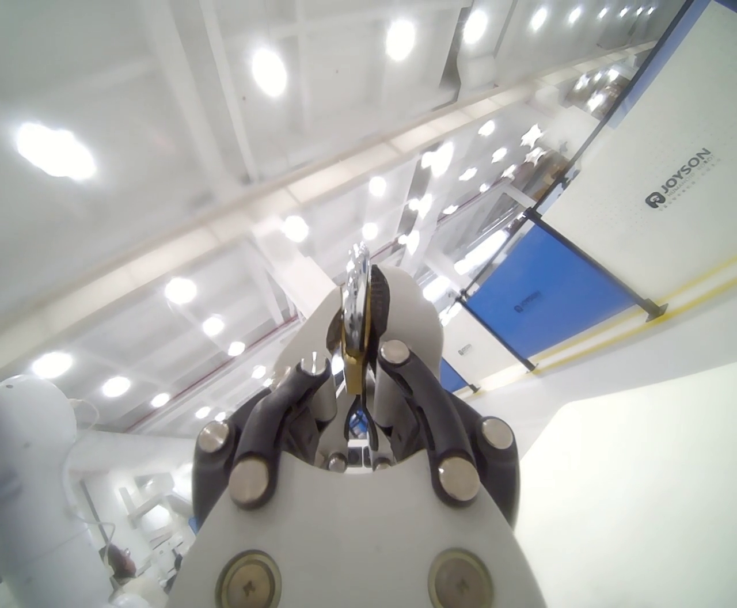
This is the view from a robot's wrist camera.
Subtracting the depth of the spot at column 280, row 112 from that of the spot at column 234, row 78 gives -0.48 m.
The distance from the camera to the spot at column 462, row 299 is 3.23 m.
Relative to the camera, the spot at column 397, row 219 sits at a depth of 5.50 m.
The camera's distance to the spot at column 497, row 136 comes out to 5.02 m.
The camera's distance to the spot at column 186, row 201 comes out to 3.07 m.
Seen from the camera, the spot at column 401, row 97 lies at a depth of 3.71 m.
